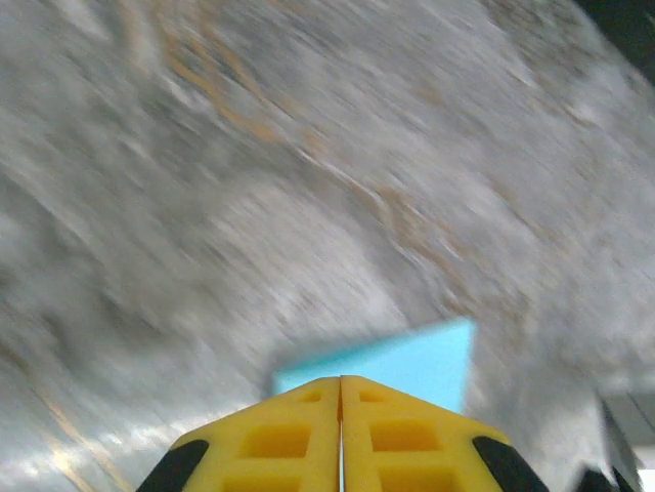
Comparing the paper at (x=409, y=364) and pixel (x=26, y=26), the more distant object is the paper at (x=409, y=364).
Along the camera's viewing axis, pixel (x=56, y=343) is 90 millimetres out.
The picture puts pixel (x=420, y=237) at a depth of 147 millimetres.
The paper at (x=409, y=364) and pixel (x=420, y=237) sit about 51 millimetres from each other.
